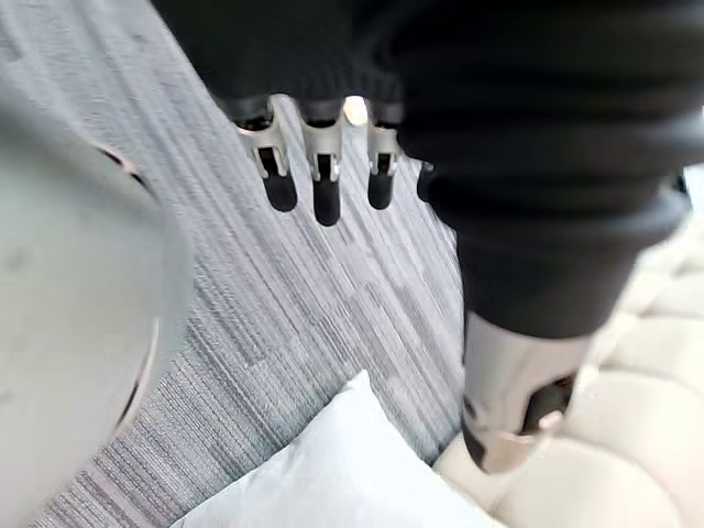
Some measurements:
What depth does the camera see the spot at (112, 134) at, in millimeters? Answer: 460 millimeters
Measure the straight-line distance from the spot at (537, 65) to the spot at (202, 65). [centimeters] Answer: 7.1 centimeters
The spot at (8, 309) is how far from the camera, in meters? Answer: 0.137 meters
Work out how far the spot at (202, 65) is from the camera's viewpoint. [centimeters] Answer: 7.7 centimeters
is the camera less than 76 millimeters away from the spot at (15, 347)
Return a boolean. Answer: false
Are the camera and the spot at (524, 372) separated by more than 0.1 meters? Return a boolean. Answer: false
